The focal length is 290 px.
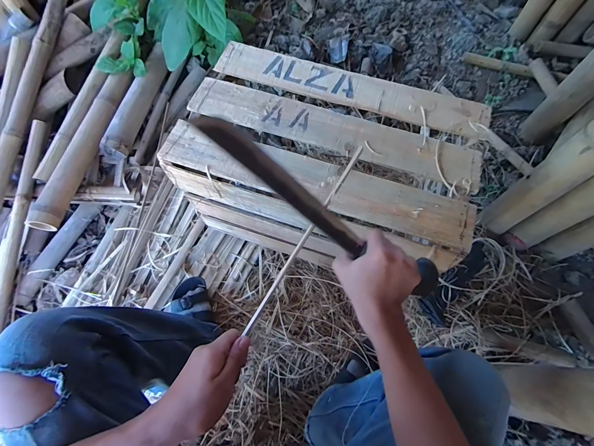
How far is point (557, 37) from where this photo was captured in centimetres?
114.1

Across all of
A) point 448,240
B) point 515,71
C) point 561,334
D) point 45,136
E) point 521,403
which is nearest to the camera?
point 448,240

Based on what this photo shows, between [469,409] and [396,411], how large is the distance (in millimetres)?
100

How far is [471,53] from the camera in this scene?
45.51 inches

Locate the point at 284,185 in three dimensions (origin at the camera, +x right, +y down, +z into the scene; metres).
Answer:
(-0.017, -0.048, 0.379)

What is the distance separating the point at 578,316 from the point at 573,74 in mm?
702

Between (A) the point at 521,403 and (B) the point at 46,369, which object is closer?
(B) the point at 46,369

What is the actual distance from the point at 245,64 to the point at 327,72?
18.3 centimetres

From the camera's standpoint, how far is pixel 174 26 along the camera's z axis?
888 millimetres

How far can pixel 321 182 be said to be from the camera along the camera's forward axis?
53.0 centimetres

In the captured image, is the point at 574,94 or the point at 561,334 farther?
the point at 574,94

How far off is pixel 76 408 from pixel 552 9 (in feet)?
5.716

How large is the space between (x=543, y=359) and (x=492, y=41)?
1208 mm

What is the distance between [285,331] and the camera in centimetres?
73.5

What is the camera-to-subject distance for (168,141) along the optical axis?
57.2cm

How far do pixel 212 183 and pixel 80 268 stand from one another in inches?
22.22

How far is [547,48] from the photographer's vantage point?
1128 millimetres

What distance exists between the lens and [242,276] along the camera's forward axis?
2.751ft

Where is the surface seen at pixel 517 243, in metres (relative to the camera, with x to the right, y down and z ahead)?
(0.637, 0.060, 0.842)

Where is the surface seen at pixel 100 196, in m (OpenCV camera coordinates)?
(-0.583, -0.078, 0.861)

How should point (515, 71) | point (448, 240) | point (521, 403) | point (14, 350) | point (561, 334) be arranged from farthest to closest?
1. point (515, 71)
2. point (561, 334)
3. point (521, 403)
4. point (448, 240)
5. point (14, 350)

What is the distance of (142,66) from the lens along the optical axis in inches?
37.20

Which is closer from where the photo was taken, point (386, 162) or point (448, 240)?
point (448, 240)
